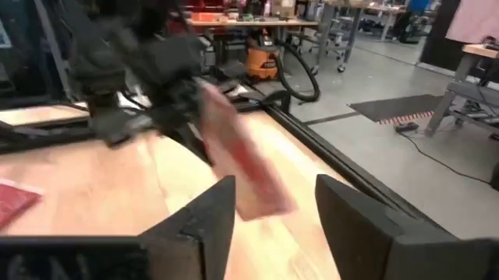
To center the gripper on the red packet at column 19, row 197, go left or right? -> left
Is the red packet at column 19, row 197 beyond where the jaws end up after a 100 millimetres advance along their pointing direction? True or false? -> true
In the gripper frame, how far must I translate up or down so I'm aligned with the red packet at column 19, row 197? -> 136 millimetres down
